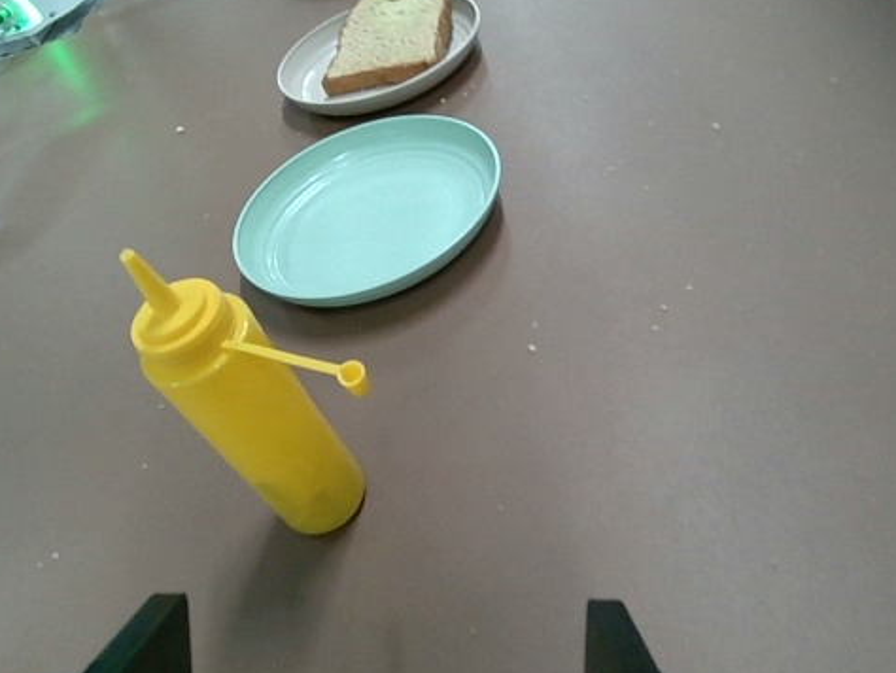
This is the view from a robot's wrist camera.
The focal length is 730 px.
- To get the yellow squeeze bottle to the mint-green plate @ column 371, row 208, which way does it have to go in the frame: down or up?
= up
- To bring the yellow squeeze bottle to the mint-green plate @ column 371, row 208, should the robot move it toward the left or the right side of the image?
= right
- Imagine the robot picked up the mint-green plate @ column 371, row 208 and placed it at the yellow squeeze bottle. Would it have moved the object closer to the camera or farther from the camera?
= closer
